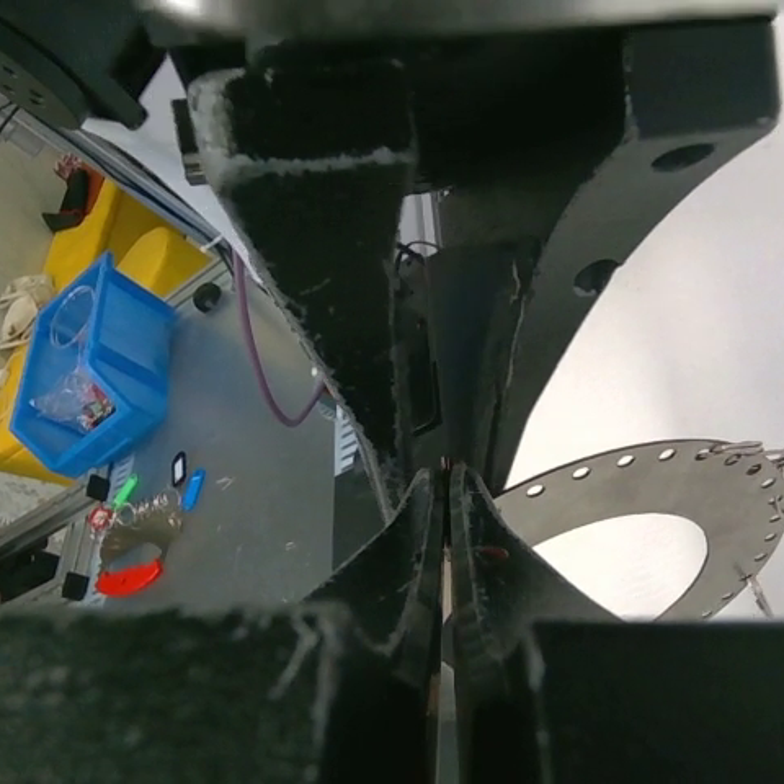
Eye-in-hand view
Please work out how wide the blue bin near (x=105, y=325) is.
About 24.1 centimeters.

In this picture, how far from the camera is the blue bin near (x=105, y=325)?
Looks like 83.0 centimeters.

